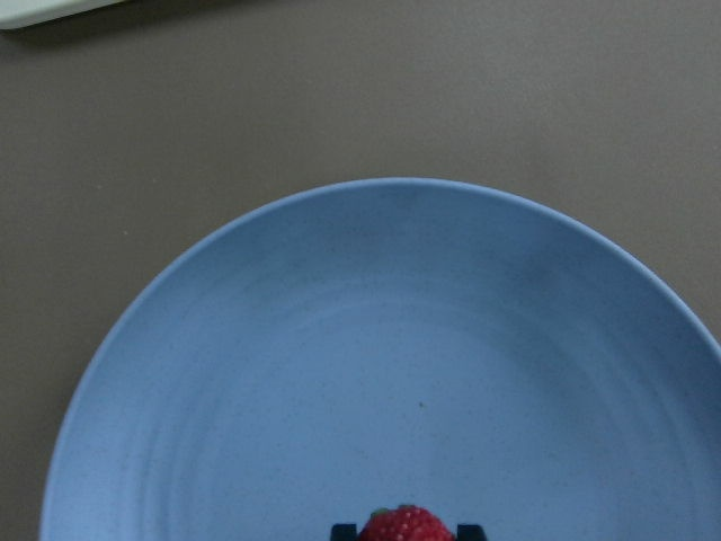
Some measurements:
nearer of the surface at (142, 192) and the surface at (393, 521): The surface at (393, 521)
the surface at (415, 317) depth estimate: 19.4 cm
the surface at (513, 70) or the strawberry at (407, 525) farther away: The surface at (513, 70)
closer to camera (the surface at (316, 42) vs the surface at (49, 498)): The surface at (49, 498)
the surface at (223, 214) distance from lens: 21.1 cm
